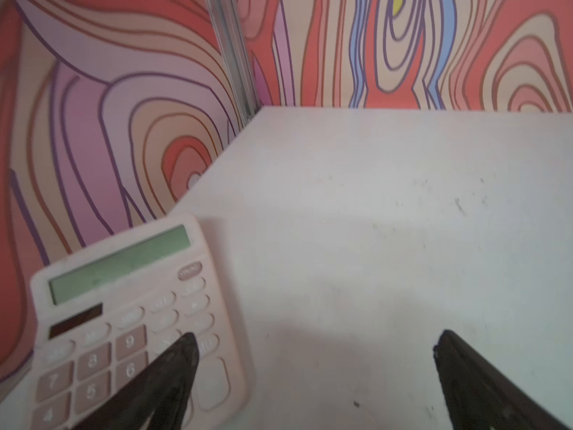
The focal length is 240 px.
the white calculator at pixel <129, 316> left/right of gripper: left
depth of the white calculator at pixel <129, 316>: 16.7 centimeters
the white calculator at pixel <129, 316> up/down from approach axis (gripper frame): 4.9 centimeters down
